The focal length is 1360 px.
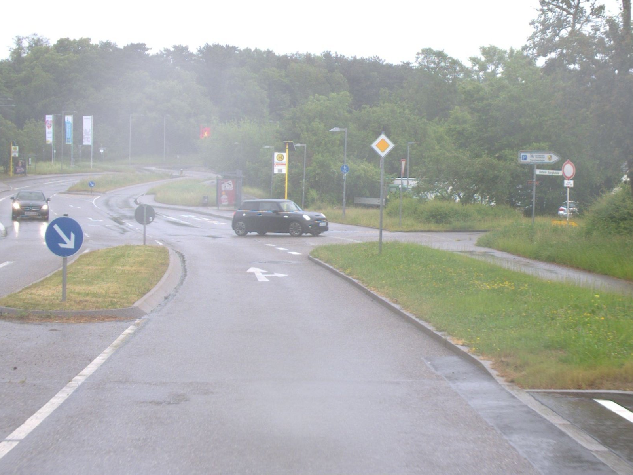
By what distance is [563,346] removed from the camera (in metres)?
13.2

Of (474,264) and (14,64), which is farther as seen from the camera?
(474,264)

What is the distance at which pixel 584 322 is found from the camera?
1528 centimetres

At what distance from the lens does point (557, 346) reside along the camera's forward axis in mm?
13135

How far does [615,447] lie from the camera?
9.01m

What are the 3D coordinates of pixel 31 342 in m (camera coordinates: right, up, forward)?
(-3.40, -1.24, 16.23)

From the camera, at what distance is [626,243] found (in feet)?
98.7

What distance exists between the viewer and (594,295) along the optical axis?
19111mm

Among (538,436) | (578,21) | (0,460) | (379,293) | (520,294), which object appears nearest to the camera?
(0,460)

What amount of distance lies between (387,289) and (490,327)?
800 centimetres

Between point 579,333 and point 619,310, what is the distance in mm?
2233

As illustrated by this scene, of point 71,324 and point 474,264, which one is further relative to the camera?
point 474,264

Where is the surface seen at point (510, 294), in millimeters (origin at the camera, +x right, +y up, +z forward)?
(2838, -829, 19781)

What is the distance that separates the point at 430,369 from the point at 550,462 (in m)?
5.14

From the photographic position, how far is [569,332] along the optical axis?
1440 centimetres

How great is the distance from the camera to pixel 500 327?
51.1ft

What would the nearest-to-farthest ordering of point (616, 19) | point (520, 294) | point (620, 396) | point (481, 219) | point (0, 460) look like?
point (0, 460) → point (620, 396) → point (520, 294) → point (616, 19) → point (481, 219)

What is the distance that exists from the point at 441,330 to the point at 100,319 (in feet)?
17.1

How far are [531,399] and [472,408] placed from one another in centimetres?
95

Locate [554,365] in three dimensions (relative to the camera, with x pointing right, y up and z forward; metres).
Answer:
(2.16, -1.16, 12.28)

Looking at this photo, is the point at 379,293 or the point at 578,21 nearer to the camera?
the point at 379,293

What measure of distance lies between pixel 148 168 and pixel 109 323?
234cm

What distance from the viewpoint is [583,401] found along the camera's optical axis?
10911 mm
